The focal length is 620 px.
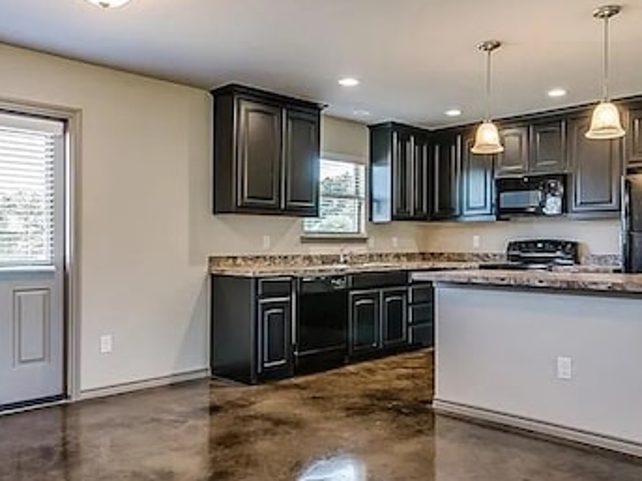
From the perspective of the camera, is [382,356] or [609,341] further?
[382,356]

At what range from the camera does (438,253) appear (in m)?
7.54

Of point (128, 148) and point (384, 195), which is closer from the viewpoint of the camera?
point (128, 148)

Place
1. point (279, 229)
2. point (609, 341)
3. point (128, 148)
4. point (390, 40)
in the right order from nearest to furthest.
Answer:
point (609, 341) < point (390, 40) < point (128, 148) < point (279, 229)

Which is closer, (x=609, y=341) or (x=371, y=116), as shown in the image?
(x=609, y=341)

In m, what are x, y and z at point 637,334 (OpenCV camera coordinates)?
(1.67, 0.49, 3.17)

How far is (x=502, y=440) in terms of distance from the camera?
3.47 m

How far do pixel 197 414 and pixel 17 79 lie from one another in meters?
2.55

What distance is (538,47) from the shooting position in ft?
13.5

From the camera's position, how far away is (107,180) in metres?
4.75

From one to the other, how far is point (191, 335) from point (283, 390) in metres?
1.00

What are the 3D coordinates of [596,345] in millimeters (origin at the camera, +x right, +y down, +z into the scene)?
(1516, 578, 3320)

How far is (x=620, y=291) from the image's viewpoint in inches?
124

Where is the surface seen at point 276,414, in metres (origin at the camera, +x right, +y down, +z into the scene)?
(-0.29, 1.16, 4.10)

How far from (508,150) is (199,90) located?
10.4ft

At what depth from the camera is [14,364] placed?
14.3ft

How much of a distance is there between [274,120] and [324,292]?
1.58 metres

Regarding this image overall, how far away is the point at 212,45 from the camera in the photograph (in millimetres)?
4166

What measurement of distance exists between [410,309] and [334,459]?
3.31 meters

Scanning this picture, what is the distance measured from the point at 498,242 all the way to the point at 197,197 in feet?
11.5

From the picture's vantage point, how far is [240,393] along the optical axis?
4688 mm

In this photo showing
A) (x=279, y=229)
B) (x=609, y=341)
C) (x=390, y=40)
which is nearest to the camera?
(x=609, y=341)

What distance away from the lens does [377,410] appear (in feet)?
13.6
